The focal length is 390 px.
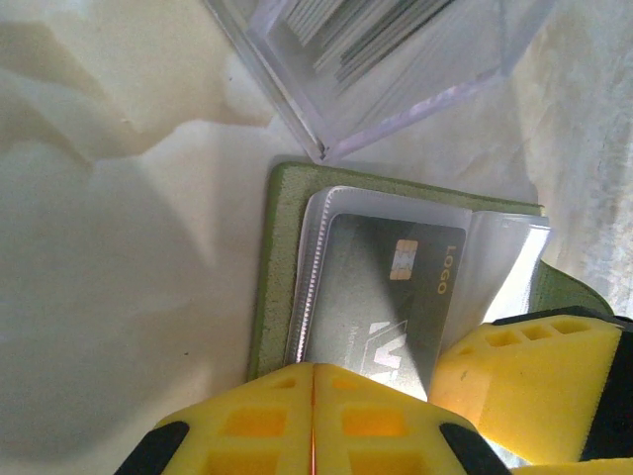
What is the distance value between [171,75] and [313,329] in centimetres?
5.9

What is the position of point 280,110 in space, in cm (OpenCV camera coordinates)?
(-0.6, -2.7, 8.1)

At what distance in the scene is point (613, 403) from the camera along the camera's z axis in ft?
0.41

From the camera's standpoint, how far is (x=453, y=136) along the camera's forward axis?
0.13 m

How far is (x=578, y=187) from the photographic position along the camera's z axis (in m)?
0.22

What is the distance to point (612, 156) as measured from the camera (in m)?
0.25

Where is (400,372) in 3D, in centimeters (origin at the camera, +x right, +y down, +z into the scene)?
(2.7, 3.9, 11.5)

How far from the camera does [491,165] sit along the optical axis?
0.481ft

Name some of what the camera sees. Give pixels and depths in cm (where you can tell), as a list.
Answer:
- card holder (269, 287): 8.5 cm
- clear plastic box (325, 148)
- dark credit card (391, 287): 10.2 cm

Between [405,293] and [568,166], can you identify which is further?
[568,166]

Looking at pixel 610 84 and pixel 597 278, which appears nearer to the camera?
pixel 610 84

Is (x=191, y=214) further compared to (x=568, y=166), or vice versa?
(x=568, y=166)

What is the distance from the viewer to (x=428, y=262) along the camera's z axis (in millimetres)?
110

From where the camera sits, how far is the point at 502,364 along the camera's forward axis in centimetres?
12.3

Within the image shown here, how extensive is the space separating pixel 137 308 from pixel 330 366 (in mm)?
43

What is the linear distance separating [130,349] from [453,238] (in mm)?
89

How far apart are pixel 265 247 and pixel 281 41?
4.1cm

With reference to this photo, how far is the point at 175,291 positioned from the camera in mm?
75
